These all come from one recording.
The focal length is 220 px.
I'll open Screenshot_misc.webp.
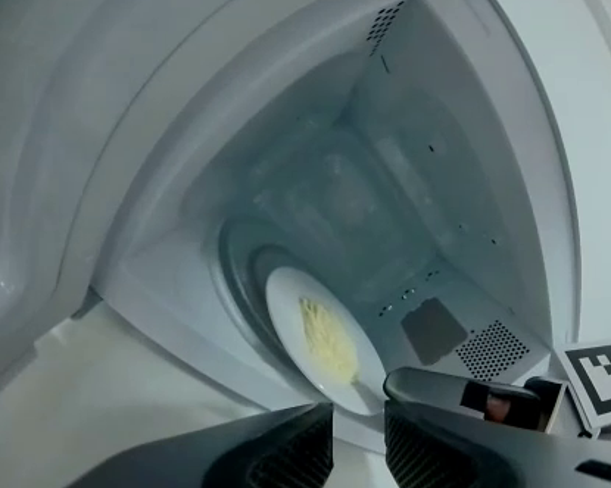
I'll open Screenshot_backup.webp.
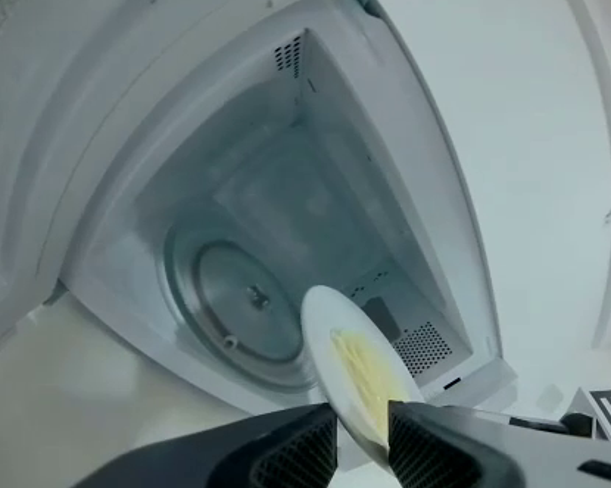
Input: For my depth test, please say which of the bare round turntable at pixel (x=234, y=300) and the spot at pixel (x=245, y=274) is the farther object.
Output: The spot at pixel (x=245, y=274) lies farther out.
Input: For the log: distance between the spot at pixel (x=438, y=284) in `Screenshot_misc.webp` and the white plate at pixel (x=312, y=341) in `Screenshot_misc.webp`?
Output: Approximately 26.1 centimeters.
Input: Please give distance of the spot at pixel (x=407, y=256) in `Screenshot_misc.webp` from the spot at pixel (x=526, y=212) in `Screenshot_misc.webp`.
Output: 28.9 centimeters or so.
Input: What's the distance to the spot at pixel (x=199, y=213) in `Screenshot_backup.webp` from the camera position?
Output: About 28.9 centimeters from the camera.
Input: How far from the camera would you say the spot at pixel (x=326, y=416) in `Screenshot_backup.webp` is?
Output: 8.2 centimeters, roughly.
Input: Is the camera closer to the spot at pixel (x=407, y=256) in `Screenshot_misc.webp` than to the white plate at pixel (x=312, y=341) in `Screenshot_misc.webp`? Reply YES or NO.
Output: NO.
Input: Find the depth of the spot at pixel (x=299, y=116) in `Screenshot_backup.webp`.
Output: It's about 29.1 centimeters away.
